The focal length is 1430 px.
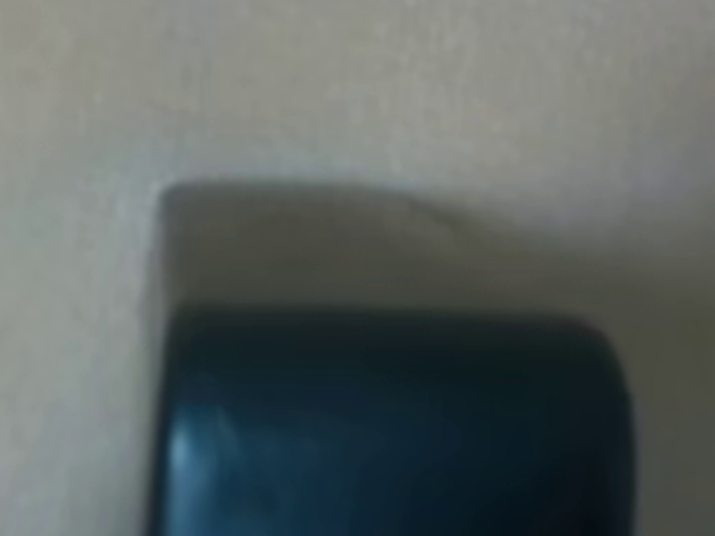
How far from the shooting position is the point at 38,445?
0.173m

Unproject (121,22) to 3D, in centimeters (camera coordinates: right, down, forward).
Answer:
(-2.8, -2.9, 17.1)

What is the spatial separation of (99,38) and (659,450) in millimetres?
86

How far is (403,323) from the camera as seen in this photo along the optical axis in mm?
103

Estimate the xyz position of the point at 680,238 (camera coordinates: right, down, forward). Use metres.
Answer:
(0.040, -0.003, 0.184)

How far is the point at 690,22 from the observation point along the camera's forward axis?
0.182m

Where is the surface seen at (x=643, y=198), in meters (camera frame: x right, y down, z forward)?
(0.035, -0.008, 0.183)

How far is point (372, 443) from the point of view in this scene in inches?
3.87

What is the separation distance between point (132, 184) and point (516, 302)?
0.163ft

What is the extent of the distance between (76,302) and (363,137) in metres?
0.040

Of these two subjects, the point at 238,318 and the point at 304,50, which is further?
the point at 304,50

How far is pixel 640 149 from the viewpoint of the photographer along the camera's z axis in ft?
0.597

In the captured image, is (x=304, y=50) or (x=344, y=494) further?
(x=304, y=50)

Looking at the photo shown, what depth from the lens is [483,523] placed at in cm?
10.0

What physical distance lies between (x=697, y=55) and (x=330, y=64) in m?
0.045

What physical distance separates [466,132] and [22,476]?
6.9 cm

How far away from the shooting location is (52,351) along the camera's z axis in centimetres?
17.2

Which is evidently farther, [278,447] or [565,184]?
[565,184]

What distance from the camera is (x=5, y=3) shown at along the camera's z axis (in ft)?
0.552

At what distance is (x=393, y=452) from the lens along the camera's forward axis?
0.098 m

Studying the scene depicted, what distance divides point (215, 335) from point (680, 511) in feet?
0.336
